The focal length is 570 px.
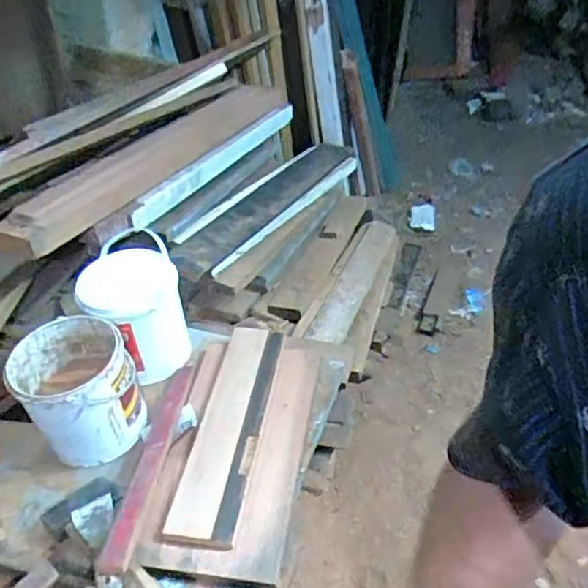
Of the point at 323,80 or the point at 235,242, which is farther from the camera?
the point at 323,80

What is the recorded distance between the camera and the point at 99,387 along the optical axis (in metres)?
0.896

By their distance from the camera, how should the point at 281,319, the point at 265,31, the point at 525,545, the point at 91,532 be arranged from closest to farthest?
the point at 525,545, the point at 91,532, the point at 281,319, the point at 265,31

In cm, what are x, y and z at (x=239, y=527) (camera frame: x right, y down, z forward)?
(-8.1, 34.9, 85.3)

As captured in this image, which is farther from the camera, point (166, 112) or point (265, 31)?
point (265, 31)

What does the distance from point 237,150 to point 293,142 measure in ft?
1.561

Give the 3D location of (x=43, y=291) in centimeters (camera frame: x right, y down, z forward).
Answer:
(-60.9, -0.6, 139.0)

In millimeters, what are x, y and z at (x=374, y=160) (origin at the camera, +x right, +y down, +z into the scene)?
(384, -640, 2740)

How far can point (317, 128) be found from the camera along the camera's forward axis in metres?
2.094

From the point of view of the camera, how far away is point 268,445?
982mm

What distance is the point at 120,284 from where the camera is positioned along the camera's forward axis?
107.6 centimetres

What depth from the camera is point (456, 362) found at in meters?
1.883

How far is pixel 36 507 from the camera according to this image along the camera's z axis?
938mm

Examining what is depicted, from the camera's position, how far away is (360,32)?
2314 mm

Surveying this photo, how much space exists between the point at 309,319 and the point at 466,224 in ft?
5.385

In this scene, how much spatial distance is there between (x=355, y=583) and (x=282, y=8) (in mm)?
1615

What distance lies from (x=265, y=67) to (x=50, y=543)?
142.4cm

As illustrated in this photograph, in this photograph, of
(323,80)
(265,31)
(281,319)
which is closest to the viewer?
(281,319)

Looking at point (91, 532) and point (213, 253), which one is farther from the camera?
point (213, 253)

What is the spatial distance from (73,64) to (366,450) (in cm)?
122.6

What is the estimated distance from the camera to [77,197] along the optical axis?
1.136 metres

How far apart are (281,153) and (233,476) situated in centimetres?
119.0

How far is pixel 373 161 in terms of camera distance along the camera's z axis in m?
2.732
